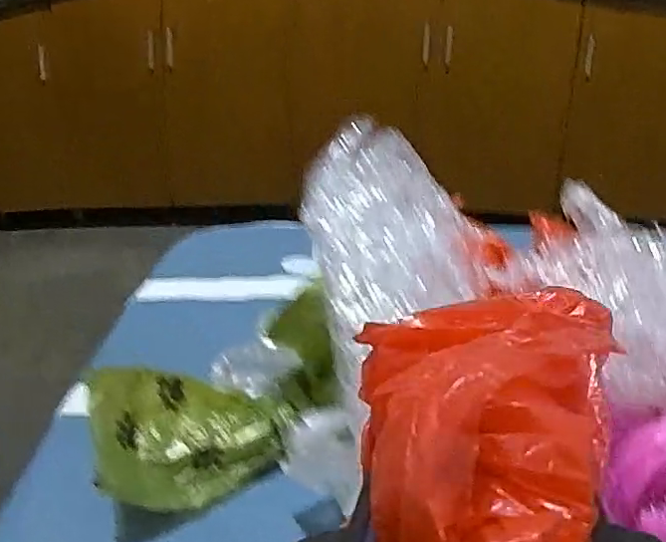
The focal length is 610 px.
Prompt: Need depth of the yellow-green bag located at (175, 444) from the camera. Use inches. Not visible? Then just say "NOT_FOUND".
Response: That's 10.8 inches.

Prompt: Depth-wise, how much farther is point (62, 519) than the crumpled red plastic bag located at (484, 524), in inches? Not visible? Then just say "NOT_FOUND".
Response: 6.9 inches farther.

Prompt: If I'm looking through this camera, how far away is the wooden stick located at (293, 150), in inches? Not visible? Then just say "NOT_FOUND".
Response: NOT_FOUND

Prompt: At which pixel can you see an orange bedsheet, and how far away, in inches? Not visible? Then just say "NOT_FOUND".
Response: NOT_FOUND

